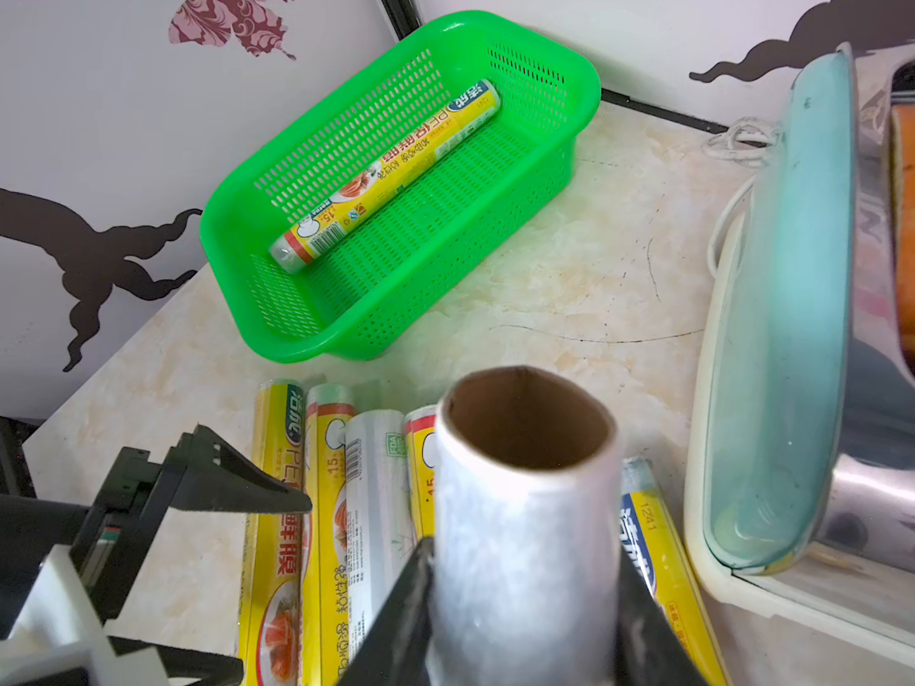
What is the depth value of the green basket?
about 47.1 cm
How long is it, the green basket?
about 37.5 cm
